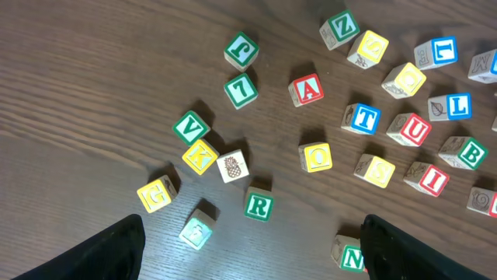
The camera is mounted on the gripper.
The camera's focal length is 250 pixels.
Would a small move of the gripper to the camera's right take it farther from the red-edged cube seen at (304, 88)?
Options: yes | no
Answer:
no
Seen from the camera, which direction should I sweep my arm to get from the pineapple drawing over to the block seen at (370, 45): right or left?
Options: right | left
Answer:
right
A bar sliding in from the right side of the image would reach which one last, the block seen at (370, 45) or the pineapple drawing?
Options: the pineapple drawing | the block
Answer:
the pineapple drawing
Would a robot that believes the red-edged cube seen at (304, 88) is further left than the yellow cube seen at (200, 155) in this view be mistaken?
Options: no | yes
Answer:
yes
